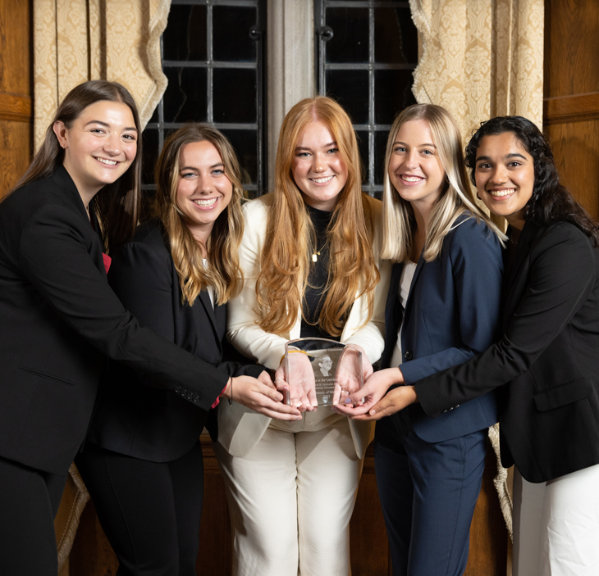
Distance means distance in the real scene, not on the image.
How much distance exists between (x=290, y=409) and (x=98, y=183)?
0.85 metres

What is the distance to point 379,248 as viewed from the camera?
2.04m

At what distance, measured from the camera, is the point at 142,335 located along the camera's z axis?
5.13 ft

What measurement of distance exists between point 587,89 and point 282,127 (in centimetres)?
158

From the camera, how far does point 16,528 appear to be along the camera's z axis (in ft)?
4.59

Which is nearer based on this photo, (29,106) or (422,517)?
(422,517)

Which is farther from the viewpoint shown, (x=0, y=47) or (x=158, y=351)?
(x=0, y=47)

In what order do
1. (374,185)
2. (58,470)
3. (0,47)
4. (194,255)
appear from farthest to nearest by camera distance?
(374,185)
(0,47)
(194,255)
(58,470)

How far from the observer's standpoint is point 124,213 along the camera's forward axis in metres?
1.86

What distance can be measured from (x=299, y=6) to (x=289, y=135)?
4.38 ft

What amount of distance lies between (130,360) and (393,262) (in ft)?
3.05

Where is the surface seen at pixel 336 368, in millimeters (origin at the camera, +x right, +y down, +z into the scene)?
(108, 238, 1741)

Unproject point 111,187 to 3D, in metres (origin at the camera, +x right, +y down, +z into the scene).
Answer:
(-0.60, -0.32, 1.87)

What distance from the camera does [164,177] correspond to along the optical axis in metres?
1.89

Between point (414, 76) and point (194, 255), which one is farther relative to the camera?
point (414, 76)

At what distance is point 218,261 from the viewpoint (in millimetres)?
1928

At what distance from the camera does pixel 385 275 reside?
6.71 feet

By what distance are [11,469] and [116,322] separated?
0.42 metres

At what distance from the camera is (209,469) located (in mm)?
2639

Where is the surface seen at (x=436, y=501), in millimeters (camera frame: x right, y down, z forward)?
(394, 618, 1698)

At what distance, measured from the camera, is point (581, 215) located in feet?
5.40

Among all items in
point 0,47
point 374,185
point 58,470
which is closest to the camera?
point 58,470

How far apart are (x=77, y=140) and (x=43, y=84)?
1326 millimetres
